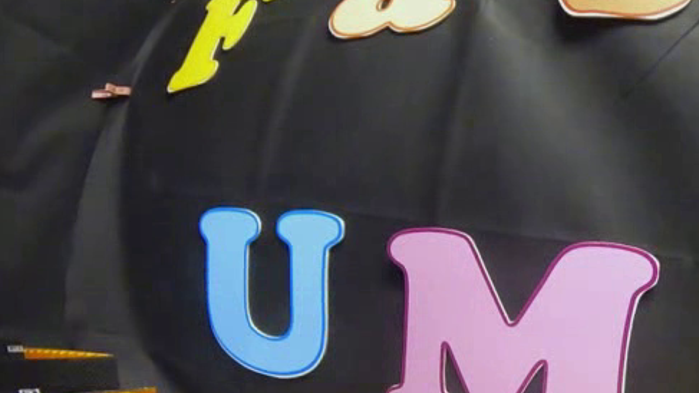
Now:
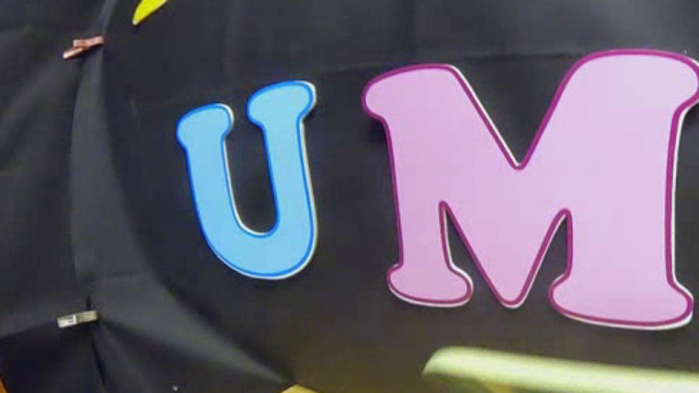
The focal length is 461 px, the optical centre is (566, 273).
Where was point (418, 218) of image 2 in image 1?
[421, 352]
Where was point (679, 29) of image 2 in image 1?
[645, 227]
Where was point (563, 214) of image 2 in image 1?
[541, 363]
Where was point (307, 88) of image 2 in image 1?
[337, 222]
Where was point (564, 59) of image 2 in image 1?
[556, 244]
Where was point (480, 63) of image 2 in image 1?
[489, 236]
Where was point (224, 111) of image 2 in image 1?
[253, 218]
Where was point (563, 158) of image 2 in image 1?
[546, 322]
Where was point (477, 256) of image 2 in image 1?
[467, 387]
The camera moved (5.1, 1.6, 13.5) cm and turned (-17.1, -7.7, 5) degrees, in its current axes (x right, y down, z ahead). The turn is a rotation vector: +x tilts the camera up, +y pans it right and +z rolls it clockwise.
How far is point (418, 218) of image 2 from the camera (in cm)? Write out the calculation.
Match in image 1: (421, 352)
Lens distortion: too large to triangulate
Depth ≈ 47.9 cm
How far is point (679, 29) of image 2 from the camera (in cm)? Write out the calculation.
Match in image 1: (645, 227)
Lens distortion: too large to triangulate
Depth ≈ 33.9 cm
